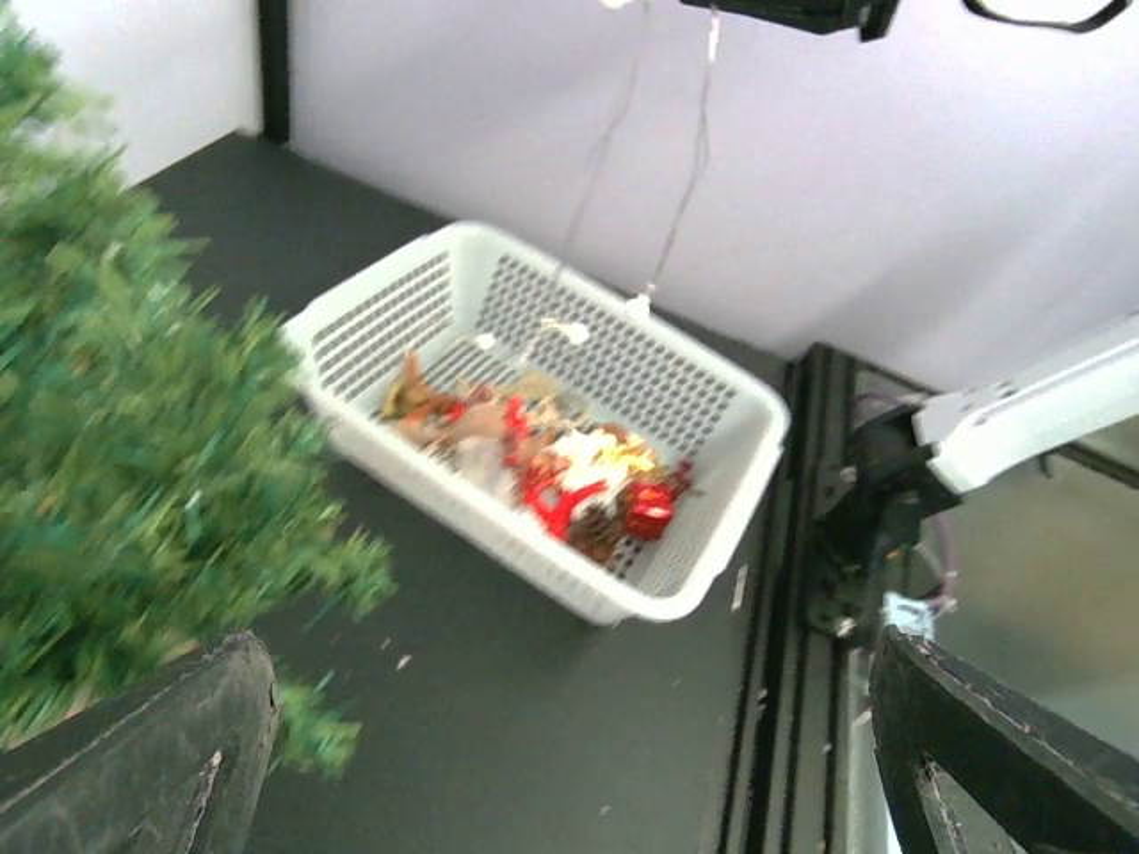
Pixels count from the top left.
**Question:** To spot the tree near the beginning of an edge-to-edge sweep of the photo, should the sweep begin at the right or left edge?
**Answer:** left

**Question:** To keep the tree in the shot while discarding one half, right or left, which half goes?
**Answer:** right

